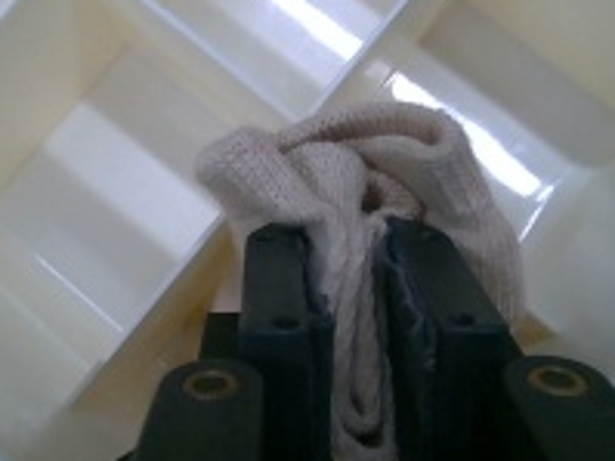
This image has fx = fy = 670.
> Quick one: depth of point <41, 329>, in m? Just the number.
0.155
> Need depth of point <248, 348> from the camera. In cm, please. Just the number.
7.4
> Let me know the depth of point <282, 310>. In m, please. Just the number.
0.077
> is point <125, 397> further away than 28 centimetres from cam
no
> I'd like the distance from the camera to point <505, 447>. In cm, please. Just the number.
7.0
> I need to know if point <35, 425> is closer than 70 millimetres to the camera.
no
